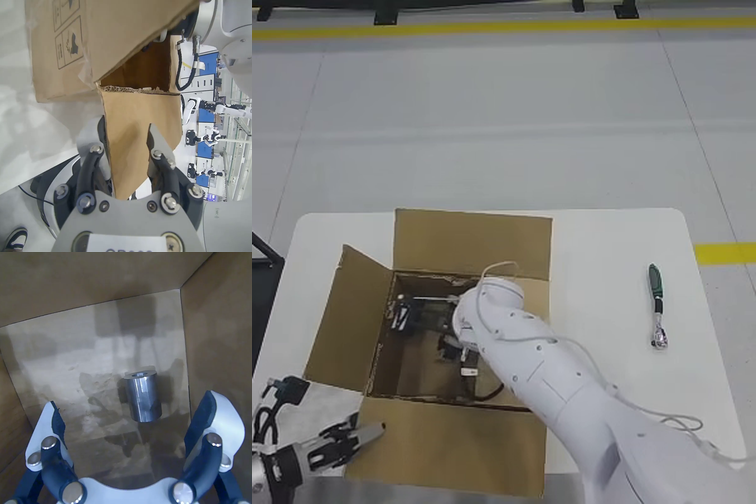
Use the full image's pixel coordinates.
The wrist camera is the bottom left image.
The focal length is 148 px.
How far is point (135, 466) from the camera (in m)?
0.22
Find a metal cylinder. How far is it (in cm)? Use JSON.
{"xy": [142, 397], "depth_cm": 15.9}
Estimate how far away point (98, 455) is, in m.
0.21
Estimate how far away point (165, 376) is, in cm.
19.1
